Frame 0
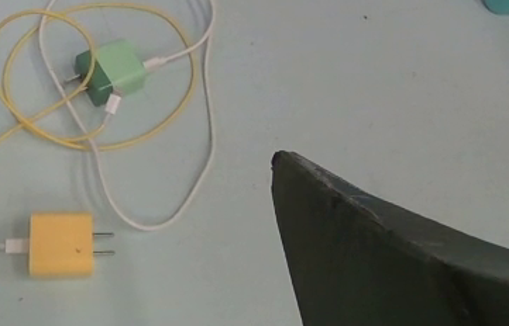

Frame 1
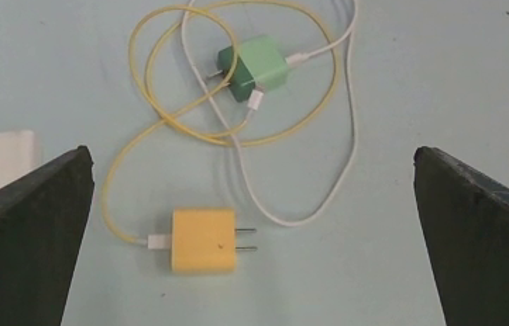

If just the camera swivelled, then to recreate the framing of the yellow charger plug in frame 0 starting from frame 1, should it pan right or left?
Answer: right
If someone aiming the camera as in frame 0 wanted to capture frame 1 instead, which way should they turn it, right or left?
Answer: left
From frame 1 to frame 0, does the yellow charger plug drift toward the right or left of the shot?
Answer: left
